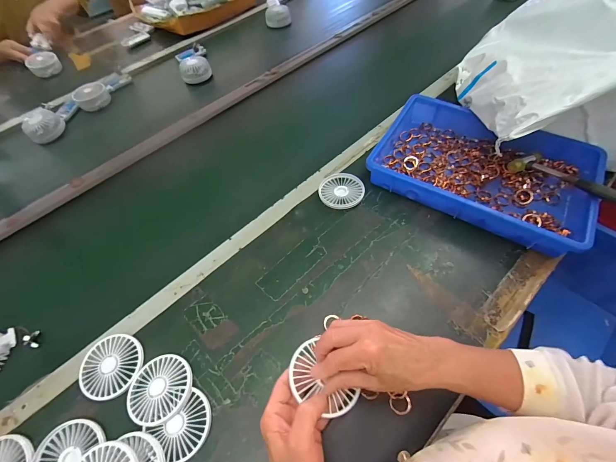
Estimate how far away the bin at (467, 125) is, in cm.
56.7
